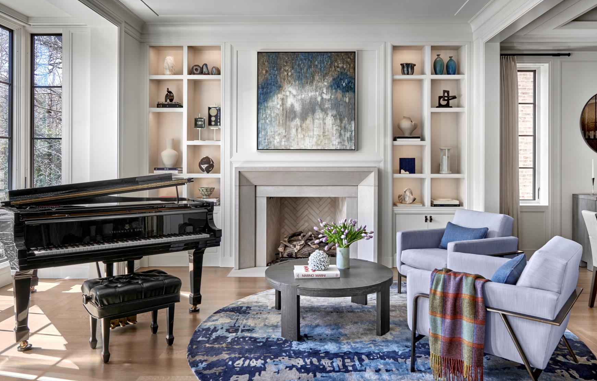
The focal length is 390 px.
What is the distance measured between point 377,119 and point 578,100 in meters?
2.83

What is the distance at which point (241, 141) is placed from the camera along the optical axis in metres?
5.13

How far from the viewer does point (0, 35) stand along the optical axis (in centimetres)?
435

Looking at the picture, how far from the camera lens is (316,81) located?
5.02 m

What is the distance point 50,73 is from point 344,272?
409 cm

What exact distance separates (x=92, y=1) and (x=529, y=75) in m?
5.48

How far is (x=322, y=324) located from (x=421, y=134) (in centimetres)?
314

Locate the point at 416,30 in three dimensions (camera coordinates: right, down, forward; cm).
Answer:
(151, -204, 502)

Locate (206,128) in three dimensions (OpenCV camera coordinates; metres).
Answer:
(-1.23, -0.82, 5.29)

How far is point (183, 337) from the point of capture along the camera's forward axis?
2.91 m

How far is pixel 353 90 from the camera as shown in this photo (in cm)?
500

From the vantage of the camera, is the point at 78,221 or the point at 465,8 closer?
the point at 78,221

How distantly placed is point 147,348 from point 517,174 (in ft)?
16.0

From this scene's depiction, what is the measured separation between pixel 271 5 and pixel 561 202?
459cm

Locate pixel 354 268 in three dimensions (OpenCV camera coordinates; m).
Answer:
(0.47, 0.66, 3.28)

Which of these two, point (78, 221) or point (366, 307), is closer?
point (78, 221)

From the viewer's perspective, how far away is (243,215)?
16.5ft

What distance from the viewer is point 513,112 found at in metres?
5.22

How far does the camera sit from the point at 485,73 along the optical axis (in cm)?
474

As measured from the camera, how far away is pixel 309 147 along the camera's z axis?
5037mm

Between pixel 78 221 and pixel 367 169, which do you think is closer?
pixel 78 221

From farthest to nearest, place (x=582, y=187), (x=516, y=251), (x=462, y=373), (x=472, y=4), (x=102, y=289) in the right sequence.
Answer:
(x=582, y=187) > (x=472, y=4) > (x=516, y=251) > (x=102, y=289) > (x=462, y=373)

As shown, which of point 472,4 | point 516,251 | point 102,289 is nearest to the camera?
point 102,289
